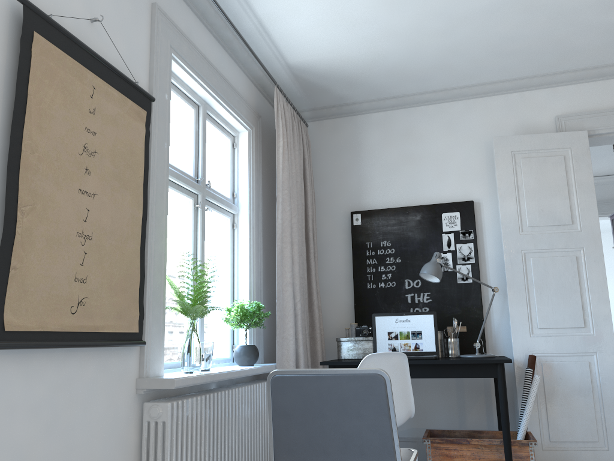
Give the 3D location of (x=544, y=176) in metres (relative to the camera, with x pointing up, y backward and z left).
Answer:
(0.46, -3.85, -1.72)

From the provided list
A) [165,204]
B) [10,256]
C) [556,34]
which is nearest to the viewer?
[10,256]

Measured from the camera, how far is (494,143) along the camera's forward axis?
12.9 ft

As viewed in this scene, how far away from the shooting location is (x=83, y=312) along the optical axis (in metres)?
1.92

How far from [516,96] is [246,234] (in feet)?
7.75

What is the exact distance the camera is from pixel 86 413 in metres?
1.94

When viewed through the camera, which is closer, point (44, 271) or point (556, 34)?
point (44, 271)

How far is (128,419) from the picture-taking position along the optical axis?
2.18 meters

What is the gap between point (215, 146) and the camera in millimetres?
3480

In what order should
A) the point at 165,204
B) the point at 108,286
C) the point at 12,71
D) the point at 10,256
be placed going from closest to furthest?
the point at 10,256, the point at 12,71, the point at 108,286, the point at 165,204

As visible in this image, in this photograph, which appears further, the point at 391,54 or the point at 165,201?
the point at 391,54

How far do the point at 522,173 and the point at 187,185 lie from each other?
2.41 metres

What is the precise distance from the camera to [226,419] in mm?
2727

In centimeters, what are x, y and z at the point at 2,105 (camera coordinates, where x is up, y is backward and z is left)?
(43, -169, 97)

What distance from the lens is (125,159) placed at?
2.23 metres

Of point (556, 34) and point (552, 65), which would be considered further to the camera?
point (552, 65)

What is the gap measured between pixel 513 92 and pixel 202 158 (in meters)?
2.51

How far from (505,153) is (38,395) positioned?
11.1 feet

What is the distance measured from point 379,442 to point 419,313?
2.03 m

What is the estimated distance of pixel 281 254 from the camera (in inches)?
138

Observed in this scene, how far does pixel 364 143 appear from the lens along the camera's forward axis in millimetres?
4413

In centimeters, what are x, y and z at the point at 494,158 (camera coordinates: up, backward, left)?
(61, -393, -139)

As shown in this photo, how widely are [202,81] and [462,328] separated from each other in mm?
2397
